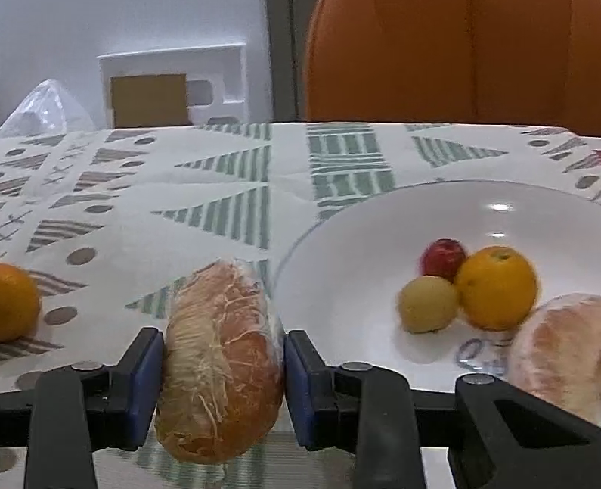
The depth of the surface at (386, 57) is 25.7 inches.
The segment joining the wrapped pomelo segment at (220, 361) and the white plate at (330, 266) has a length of 5.5 inches.
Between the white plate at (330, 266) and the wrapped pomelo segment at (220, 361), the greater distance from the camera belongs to the white plate.
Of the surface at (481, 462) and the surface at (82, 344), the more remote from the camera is the surface at (82, 344).
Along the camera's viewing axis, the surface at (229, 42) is 62.4 inches out.
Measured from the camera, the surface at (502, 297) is 9.2 inches away.
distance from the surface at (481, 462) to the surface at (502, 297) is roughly 6.7 inches
